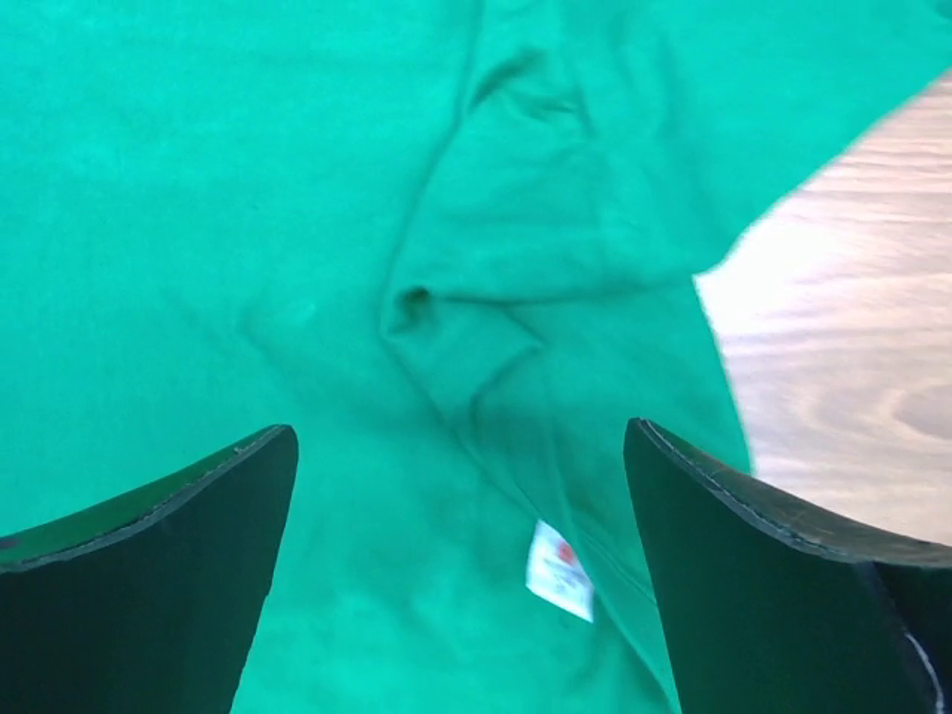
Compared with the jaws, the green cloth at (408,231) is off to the left.
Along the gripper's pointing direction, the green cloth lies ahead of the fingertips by 10 centimetres.
